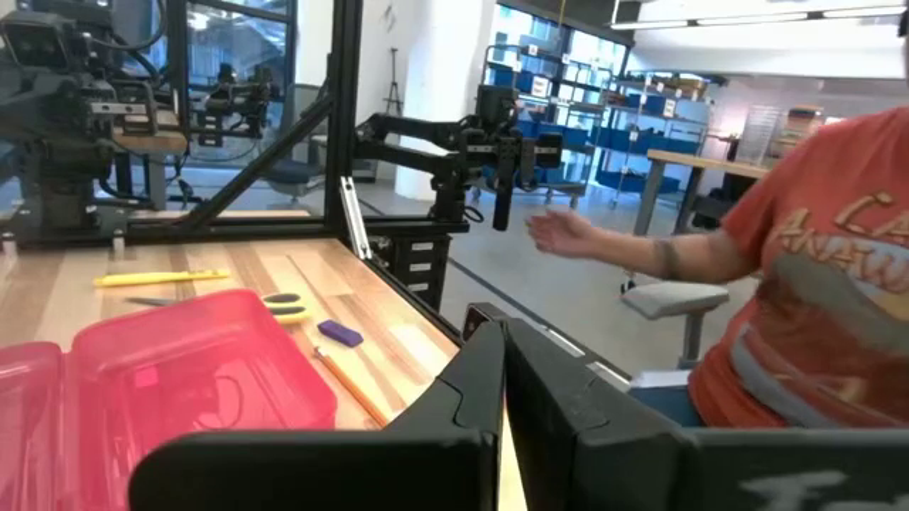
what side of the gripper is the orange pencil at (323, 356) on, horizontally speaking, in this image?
left
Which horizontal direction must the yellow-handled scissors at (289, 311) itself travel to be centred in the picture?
right
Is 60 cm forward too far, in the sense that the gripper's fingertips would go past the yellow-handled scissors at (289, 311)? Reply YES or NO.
YES
